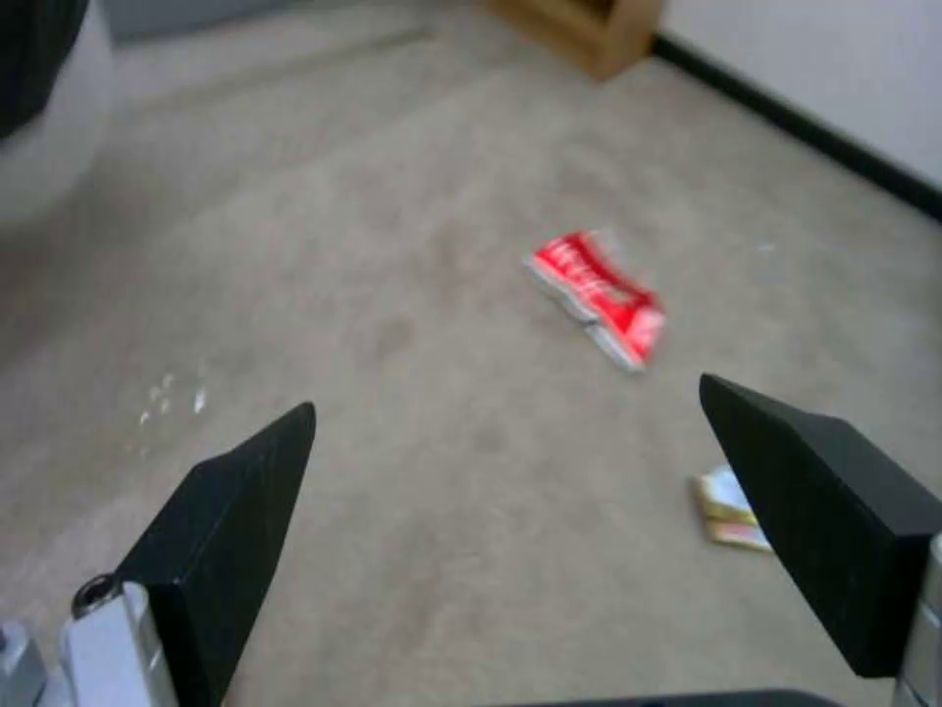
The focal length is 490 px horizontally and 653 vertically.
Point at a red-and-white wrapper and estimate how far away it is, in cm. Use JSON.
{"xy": [599, 294], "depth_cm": 57.0}
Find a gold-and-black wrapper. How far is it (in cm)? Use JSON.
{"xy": [731, 506], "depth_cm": 45.3}
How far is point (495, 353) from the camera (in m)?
0.502
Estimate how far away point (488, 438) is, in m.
0.439
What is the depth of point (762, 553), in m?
0.436
